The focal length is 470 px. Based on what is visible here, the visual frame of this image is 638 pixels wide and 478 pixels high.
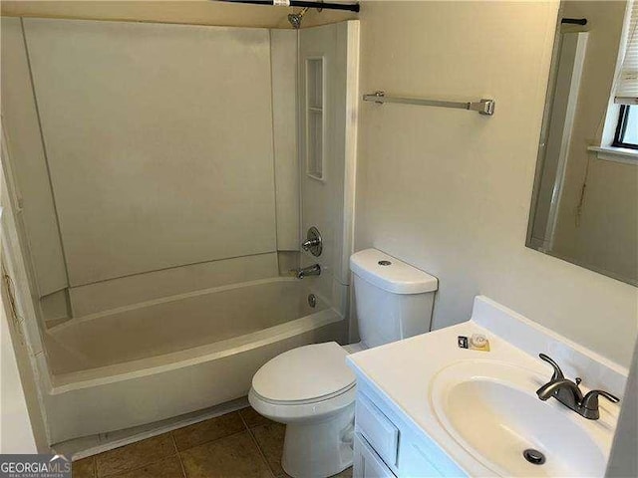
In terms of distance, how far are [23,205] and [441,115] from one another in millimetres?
1920

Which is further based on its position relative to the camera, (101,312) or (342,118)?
(101,312)

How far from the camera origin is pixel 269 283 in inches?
113

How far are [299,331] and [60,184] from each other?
4.49ft

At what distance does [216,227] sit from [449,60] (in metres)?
1.66

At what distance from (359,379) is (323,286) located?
1278 mm

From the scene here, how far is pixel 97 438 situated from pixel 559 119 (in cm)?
222

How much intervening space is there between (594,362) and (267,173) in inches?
78.2

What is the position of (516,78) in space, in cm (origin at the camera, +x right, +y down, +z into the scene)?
(56, -45, 133)

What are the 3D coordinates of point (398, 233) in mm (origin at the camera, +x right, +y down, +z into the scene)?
(322, -22, 1919)

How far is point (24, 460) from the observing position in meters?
0.78

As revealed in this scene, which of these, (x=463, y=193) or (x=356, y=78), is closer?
(x=463, y=193)

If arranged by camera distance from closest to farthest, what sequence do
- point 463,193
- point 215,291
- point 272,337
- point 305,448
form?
point 463,193 < point 305,448 < point 272,337 < point 215,291

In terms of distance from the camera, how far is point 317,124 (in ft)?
8.22

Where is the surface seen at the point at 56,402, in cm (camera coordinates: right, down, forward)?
(-108, 68, 195)

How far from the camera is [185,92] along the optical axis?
246 centimetres

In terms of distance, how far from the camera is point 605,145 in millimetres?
1159

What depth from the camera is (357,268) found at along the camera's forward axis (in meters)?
1.90

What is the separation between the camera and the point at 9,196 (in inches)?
74.3

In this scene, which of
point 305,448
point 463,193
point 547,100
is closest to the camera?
point 547,100

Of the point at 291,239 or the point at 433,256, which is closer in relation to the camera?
the point at 433,256

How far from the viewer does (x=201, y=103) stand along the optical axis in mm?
2508

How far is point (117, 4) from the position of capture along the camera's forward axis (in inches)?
83.0
